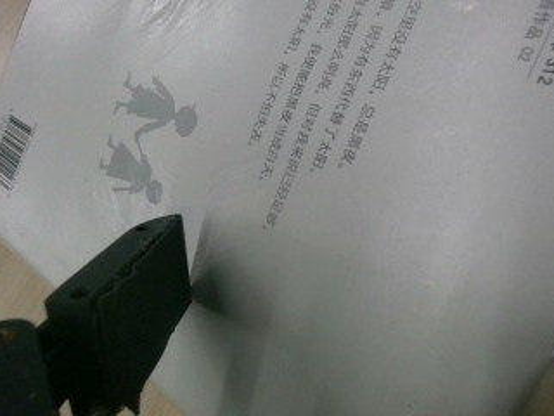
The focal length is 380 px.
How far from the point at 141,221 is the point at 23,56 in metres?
0.11

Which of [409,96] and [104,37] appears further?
[104,37]

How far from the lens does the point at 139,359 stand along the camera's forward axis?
0.07 meters

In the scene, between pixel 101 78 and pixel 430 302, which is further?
pixel 101 78

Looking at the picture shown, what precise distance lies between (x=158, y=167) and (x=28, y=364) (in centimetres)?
6.1

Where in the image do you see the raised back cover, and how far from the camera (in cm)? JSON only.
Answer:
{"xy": [376, 130], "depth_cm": 7.4}

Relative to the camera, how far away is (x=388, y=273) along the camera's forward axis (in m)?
0.07

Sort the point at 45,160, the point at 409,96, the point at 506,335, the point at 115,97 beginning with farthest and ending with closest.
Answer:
the point at 45,160 > the point at 115,97 > the point at 409,96 > the point at 506,335

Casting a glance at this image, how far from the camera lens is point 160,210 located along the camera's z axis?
0.345 ft

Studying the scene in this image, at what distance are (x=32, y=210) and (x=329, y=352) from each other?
13.9 cm

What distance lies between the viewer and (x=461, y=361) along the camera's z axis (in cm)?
6.1

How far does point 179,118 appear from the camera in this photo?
104 mm

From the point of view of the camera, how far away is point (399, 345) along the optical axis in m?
0.07

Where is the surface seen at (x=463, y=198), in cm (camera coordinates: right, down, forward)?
(3.2, -0.2, 6.2)

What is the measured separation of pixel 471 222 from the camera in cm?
6.1

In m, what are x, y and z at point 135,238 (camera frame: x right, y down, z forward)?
(-0.029, 0.006, 0.081)

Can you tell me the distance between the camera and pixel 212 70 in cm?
9.9

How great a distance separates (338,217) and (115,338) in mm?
45
